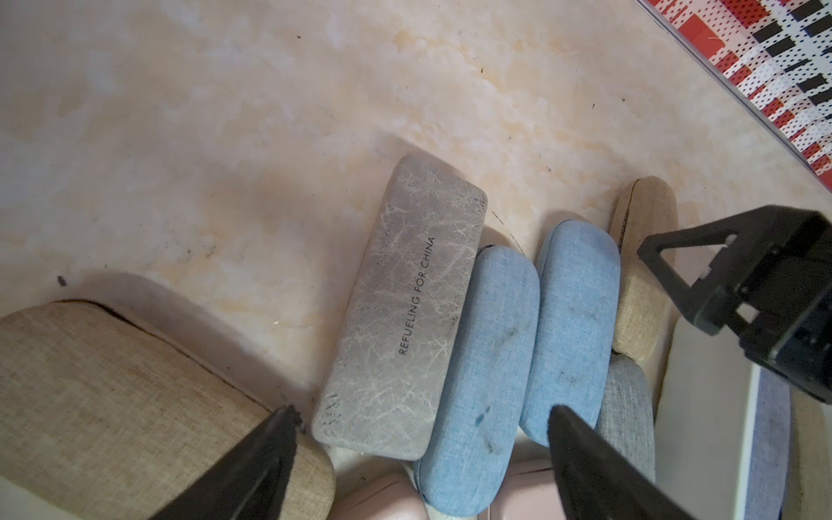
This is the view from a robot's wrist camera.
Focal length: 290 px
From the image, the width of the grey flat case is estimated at 6.5cm.
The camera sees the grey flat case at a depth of 16.5cm.
